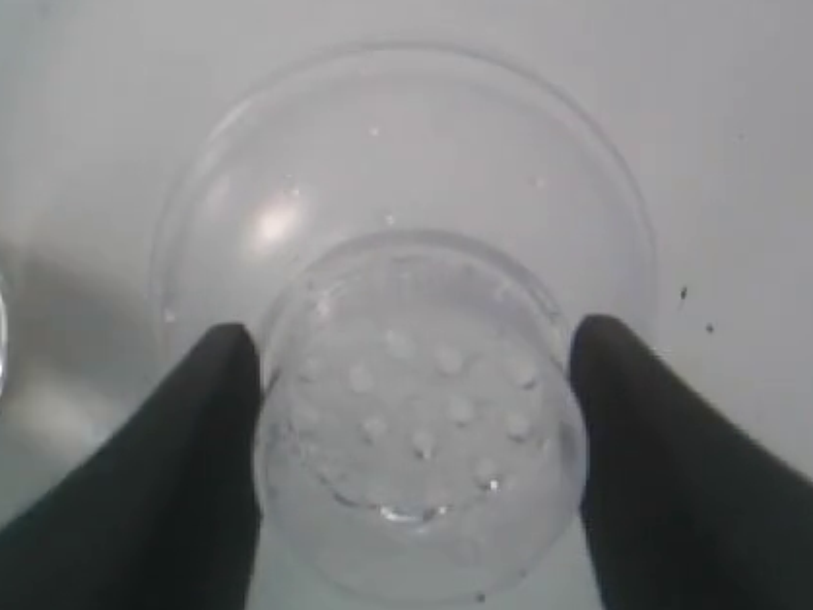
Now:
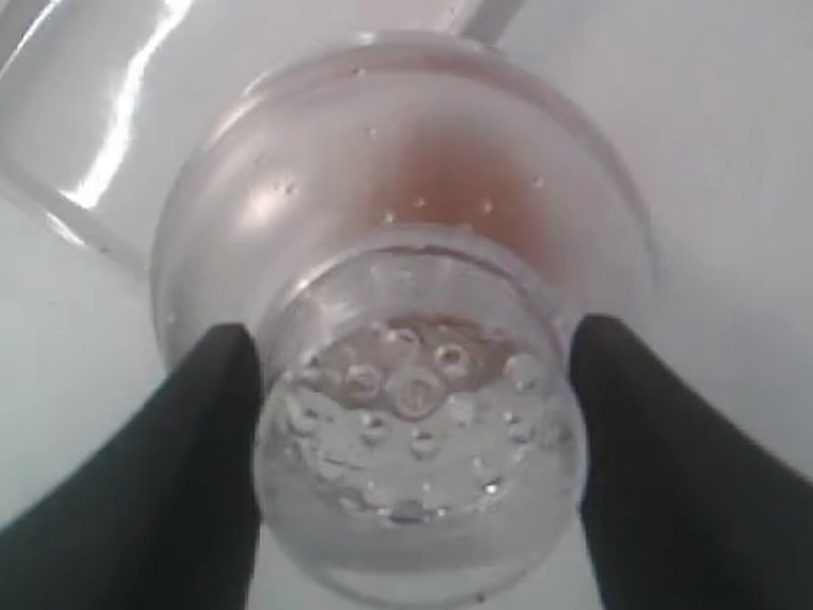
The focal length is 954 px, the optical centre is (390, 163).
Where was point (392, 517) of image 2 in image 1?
moved
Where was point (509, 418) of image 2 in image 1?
moved
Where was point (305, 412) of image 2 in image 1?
moved
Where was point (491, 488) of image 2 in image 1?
moved
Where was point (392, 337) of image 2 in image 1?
moved
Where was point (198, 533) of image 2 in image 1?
on the gripper
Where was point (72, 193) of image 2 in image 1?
out of view
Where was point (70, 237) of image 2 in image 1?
out of view
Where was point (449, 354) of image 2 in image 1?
moved
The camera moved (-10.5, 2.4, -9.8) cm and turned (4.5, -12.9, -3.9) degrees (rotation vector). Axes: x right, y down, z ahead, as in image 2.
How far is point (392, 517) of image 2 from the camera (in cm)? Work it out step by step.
Same point in image 1: it moved, so can't triangulate
Estimated depth ~ 11.3 cm
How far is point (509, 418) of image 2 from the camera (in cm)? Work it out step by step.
Same point in image 1: it moved, so can't triangulate
Estimated depth ~ 11.0 cm
